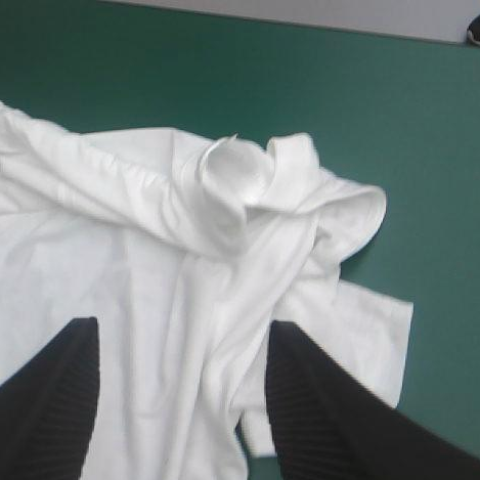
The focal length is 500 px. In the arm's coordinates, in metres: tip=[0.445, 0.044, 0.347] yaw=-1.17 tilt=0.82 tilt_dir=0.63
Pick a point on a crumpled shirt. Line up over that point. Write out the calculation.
Crumpled shirt: pixel (157, 235)
Going straight down, the gripper lands at: (266, 422)
Offset right in the image ≈ -0.085 m
Offset up in the image ≈ 0.149 m
Image right, in the arm's axes = (cos(yaw), sin(yaw)) = (cos(-1.17), sin(-1.17)) = (0.390, -0.921)
Image up, in the arm's axes = (-sin(yaw), cos(yaw)) = (0.921, 0.390)
Move = offset right × image right + offset up × image up = -0.085 × (0.390, -0.921) + 0.149 × (0.921, 0.390) = (0.104, 0.136) m
Target = tip + move = (0.445, 0.044) + (0.104, 0.136) = (0.549, 0.180) m
Distance to move = √(0.104² + 0.136²) = 0.171 m
Lined up to begin with (within 0.02 m)? 0.171 ≥ 0.02, so no
